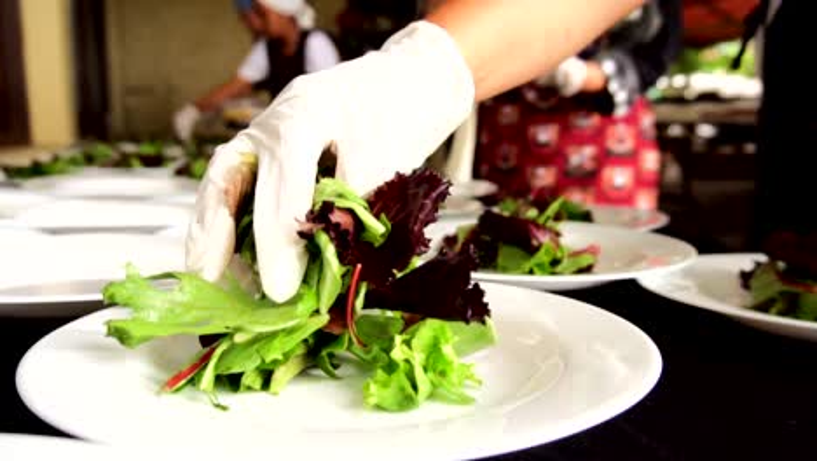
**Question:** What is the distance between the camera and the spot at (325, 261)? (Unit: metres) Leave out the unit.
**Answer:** 0.619

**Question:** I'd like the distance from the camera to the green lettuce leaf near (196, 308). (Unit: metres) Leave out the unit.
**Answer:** 0.616

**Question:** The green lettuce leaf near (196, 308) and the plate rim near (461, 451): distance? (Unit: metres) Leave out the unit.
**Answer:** 0.165

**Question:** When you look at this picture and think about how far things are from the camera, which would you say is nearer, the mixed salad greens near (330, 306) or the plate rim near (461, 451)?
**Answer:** plate rim

